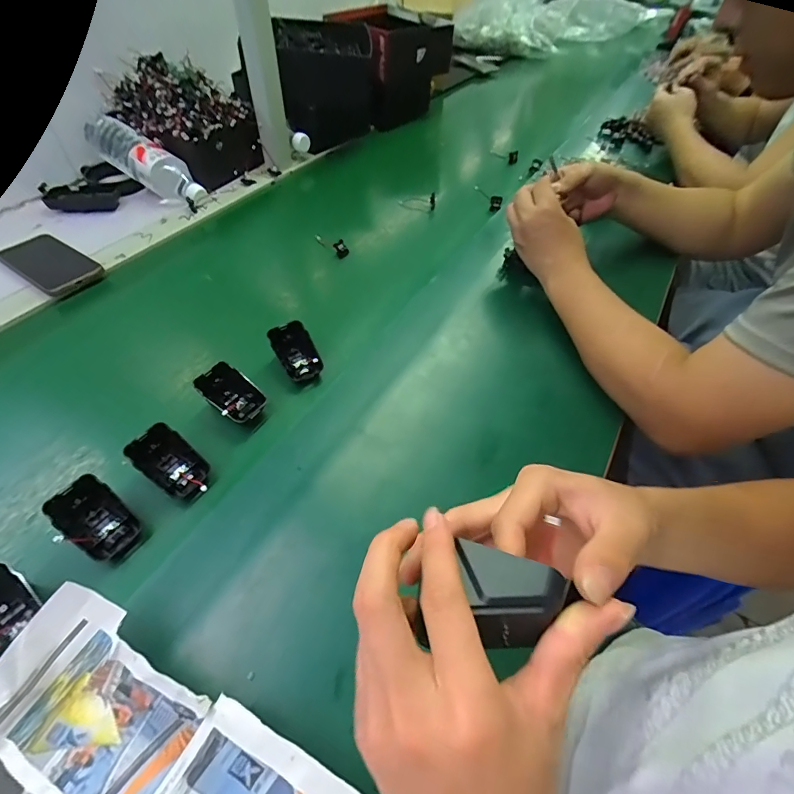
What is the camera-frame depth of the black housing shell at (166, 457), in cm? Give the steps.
Edge pixels: (143, 434), (203, 493)
True size parallel to the image plane ≈ 8.0 cm
Size in pixels = √((203 - 143)² + (493 - 434)²) = 84 px
Focal length ≈ 420 px
Depth = focal length · true size / size in pixels = 420 · 8.0 / 84 = 40.0 cm
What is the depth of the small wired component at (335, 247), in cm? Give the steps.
Edge pixels: (316, 235), (345, 257)
True size parallel to the image plane ≈ 5.7 cm
Size in pixels = √((345 - 316)² + (257 - 235)²) = 36 px
Depth = focal length · true size / size in pixels = 420 · 5.7 / 36 = 66.5 cm
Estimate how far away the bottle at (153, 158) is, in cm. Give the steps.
Edge pixels: (88, 122), (201, 198)
True size parallel to the image plane ≈ 23.3 cm
Size in pixels = √((201 - 88)² + (198 - 122)²) = 136 px
Depth = focal length · true size / size in pixels = 420 · 23.3 / 136 = 72.0 cm
